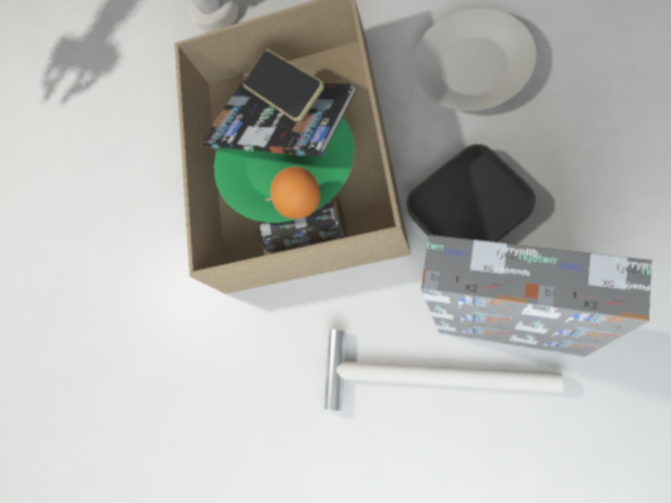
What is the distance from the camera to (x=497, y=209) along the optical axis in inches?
32.53

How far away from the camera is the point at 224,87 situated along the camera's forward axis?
39.36 inches

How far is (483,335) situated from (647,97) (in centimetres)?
43.3

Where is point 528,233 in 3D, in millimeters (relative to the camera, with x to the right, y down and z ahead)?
(276, -26, 809)

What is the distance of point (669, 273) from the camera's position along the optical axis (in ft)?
2.473

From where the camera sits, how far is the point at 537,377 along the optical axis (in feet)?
2.403

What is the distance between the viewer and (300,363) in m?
0.833

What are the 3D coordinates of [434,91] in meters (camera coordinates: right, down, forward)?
(0.156, -0.253, 0.886)

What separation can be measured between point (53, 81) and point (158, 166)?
33.3 cm

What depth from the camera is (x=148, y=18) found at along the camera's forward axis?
3.585 feet

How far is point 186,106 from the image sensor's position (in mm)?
881

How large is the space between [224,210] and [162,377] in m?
0.283

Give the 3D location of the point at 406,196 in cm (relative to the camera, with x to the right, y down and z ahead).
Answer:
(10.9, -8.5, 86.7)

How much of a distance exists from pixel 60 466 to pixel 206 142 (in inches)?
21.80

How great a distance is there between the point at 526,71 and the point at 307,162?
14.20 inches

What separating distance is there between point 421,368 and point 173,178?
0.531m

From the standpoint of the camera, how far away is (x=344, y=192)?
35.01 inches

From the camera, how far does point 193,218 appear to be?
2.694ft
